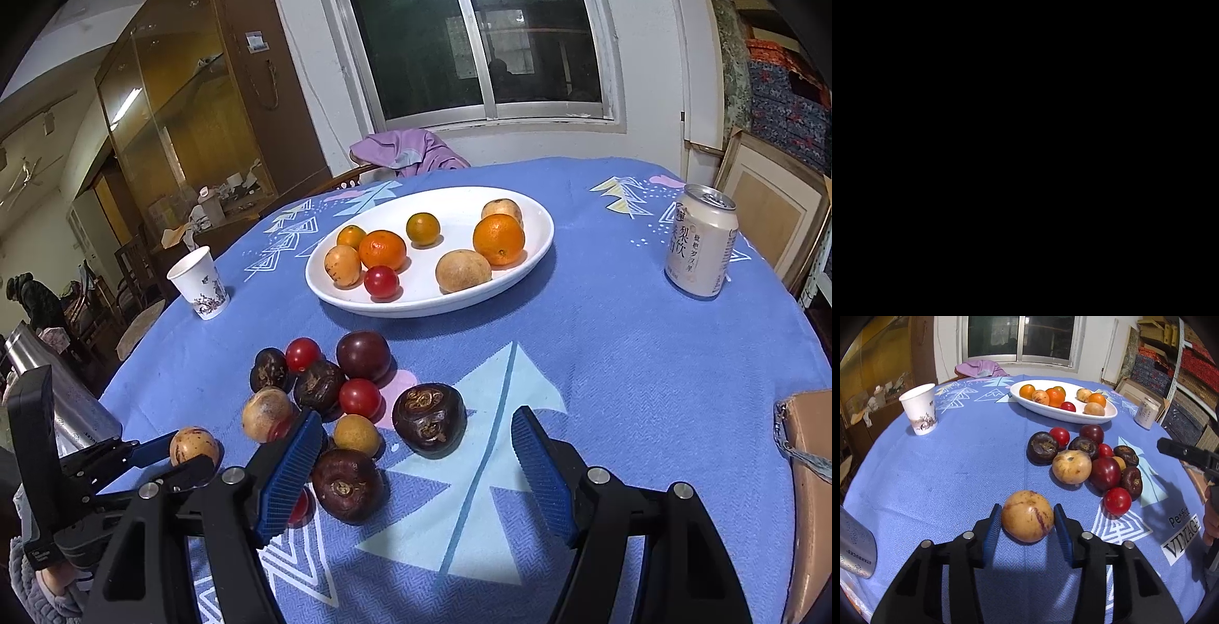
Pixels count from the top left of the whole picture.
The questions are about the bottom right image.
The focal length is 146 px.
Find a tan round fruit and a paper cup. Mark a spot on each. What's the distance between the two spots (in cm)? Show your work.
Tan round fruit: pixel (1027, 516), depth ~ 10.1 cm
Paper cup: pixel (920, 409), depth ~ 18.2 cm
Offset in the image plane ~ 22.9 cm
Depth offset = 18.2 - 10.1 = 8.1 cm
Straight-line distance = sqrt(offset in the image plane**2 + depth offset**2) = sqrt(22.9**2 + 8.1**2) = 24.3 cm
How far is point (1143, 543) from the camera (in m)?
0.11
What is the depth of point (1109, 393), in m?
0.48
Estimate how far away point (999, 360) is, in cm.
110.9
